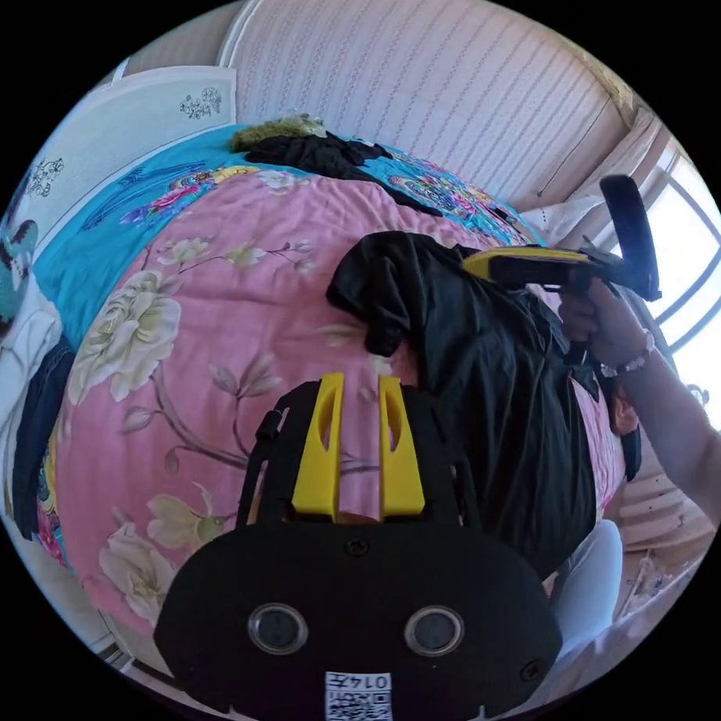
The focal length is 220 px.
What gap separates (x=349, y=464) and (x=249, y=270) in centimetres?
25.4

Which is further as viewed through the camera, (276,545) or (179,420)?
(179,420)

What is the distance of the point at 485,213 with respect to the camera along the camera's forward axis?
84.0cm

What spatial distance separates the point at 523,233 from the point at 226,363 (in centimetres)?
160.0

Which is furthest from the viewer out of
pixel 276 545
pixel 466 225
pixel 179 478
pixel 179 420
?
pixel 466 225

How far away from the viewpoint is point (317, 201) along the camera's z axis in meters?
0.382

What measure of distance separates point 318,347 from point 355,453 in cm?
11.0

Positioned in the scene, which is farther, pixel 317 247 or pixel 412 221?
pixel 412 221

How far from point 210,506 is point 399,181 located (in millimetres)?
998

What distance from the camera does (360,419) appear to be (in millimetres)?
200

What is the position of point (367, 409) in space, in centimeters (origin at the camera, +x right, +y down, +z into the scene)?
(0.6, 4.6, 20.6)

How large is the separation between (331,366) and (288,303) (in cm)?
9.2

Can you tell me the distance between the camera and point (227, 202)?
313mm

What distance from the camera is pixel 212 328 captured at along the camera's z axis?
0.202 metres

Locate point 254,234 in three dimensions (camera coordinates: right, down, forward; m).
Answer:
(-0.159, -0.190, 0.280)

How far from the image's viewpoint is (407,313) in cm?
24.3

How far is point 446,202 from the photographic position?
2.264 ft

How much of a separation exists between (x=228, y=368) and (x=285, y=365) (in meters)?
0.055

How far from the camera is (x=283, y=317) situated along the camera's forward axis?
23.1cm

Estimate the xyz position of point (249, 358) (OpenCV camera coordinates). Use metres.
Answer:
(-0.108, -0.003, 0.198)

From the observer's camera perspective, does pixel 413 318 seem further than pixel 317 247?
No

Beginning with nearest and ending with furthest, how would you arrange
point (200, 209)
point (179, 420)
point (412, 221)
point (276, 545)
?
point (276, 545)
point (179, 420)
point (200, 209)
point (412, 221)

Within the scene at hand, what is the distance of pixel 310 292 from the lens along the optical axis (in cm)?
25.5
